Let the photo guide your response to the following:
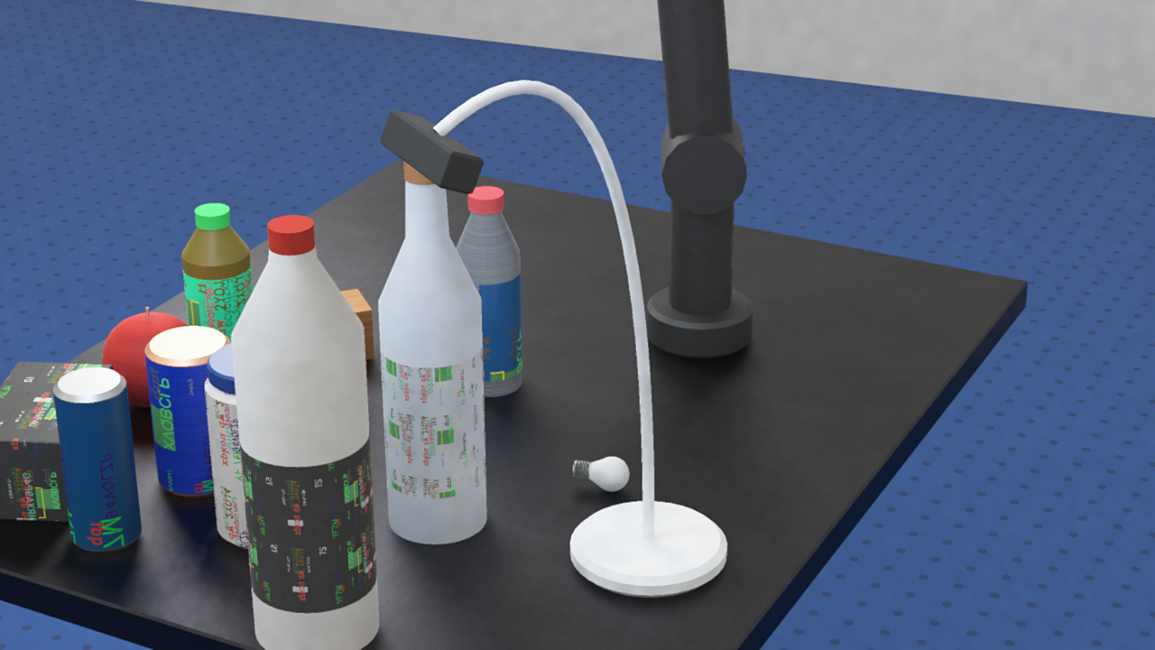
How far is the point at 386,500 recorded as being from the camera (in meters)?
1.684

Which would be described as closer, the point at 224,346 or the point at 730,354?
the point at 224,346

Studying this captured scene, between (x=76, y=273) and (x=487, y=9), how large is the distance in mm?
1435

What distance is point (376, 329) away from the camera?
196.5 cm

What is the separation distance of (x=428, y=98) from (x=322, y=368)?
10.244ft

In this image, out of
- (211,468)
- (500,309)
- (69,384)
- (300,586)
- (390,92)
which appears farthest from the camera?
(390,92)

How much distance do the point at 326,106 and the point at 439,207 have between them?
2952mm

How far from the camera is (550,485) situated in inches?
67.12

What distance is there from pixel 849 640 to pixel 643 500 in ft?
3.769

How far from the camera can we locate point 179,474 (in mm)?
1677

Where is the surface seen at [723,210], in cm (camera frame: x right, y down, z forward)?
(12.7, -10.0, 186.8)

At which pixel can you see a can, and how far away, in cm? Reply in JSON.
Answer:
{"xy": [181, 407], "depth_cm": 165.0}

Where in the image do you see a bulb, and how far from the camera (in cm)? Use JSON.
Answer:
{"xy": [604, 472], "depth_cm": 168.1}

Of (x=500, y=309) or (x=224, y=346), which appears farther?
(x=500, y=309)

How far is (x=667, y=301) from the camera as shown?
6.340ft

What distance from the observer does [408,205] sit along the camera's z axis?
5.041 ft

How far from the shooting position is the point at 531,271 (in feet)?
6.824

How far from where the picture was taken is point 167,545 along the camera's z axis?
63.95 inches

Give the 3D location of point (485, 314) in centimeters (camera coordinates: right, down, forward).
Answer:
(-7.7, -0.9, 180.8)
